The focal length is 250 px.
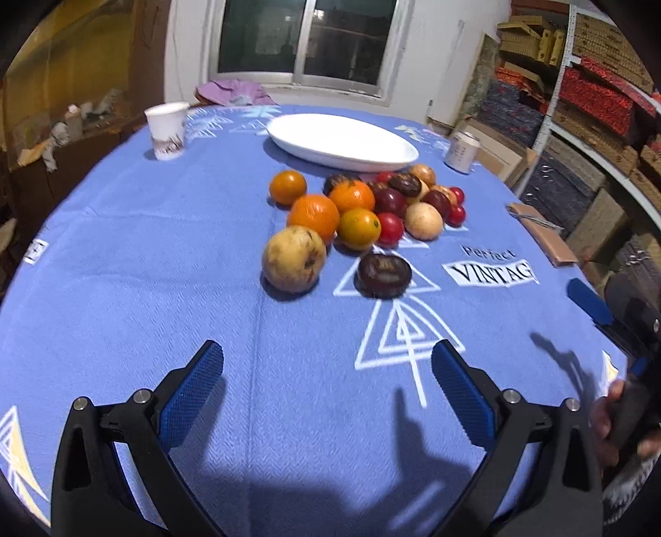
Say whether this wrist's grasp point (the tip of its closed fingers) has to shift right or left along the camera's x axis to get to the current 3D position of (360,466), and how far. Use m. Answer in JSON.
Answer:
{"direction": "right", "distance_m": 0.018}

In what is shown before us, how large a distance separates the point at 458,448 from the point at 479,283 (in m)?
0.160

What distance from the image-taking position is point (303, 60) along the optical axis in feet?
3.700

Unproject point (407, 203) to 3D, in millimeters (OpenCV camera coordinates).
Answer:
(92, -78, 272)

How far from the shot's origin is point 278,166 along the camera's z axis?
325mm

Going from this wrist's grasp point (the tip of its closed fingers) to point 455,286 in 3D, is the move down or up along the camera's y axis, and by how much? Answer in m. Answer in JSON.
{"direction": "up", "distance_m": 0.022}

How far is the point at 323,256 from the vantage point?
0.177 m

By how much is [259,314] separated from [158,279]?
0.088 metres

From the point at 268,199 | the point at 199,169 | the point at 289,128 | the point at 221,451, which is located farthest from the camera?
the point at 289,128

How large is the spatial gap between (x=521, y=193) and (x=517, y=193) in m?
0.040

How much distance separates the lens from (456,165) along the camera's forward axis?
46.7 cm

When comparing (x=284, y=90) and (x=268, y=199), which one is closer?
(x=268, y=199)

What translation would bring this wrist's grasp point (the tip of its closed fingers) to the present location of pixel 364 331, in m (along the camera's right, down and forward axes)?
(0.026, 0.005, 0.038)

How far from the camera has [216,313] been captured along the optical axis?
159 mm

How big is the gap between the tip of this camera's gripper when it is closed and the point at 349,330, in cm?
4.0

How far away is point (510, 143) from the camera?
1.001 metres

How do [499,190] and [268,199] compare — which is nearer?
[268,199]

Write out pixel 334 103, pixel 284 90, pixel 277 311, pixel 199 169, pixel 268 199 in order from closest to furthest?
pixel 277 311 < pixel 268 199 < pixel 199 169 < pixel 284 90 < pixel 334 103

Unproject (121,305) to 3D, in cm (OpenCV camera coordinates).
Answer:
(-15.3, 2.5, 14.3)

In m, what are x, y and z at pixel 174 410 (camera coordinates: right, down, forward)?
(-0.048, 0.044, 0.061)

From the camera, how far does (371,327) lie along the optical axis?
0.171 meters

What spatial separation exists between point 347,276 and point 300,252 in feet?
0.187

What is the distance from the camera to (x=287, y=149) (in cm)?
32.0

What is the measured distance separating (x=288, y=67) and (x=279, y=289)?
1.624 metres

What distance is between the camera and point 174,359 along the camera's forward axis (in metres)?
0.130

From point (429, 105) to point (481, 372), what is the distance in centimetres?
181.5

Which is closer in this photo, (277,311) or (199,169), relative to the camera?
(277,311)
